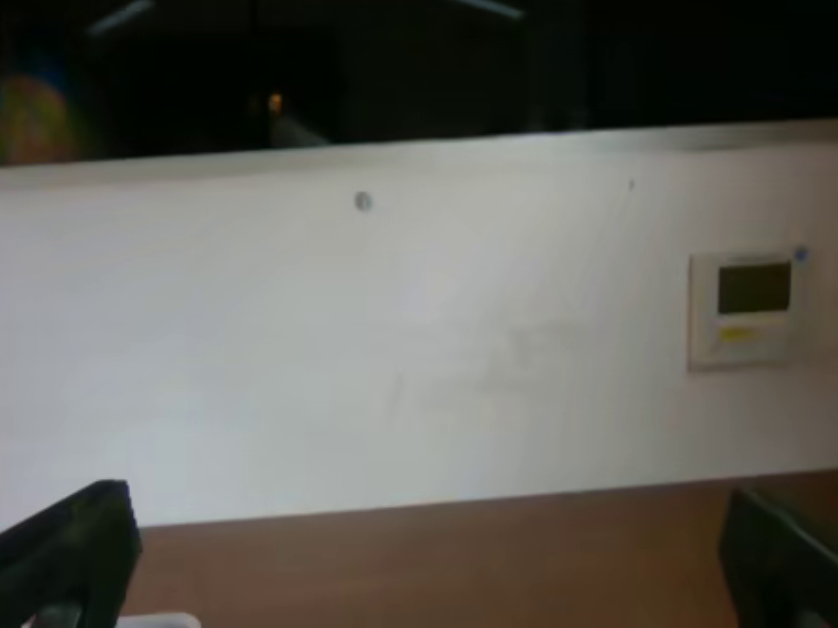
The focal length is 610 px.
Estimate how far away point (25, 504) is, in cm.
65.3
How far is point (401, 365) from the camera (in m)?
0.657
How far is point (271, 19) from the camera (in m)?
0.619
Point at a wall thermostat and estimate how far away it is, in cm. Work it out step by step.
Pixel: (746, 286)
Edge pixels: (690, 312), (804, 303)
Apparent size = √((804 − 690)² + (312 − 303)²) = 114 px
True size ≈ 12.8 cm
Depth = focal length × true size ÷ apparent size = 610 × 12.8 ÷ 114 = 68.5 cm
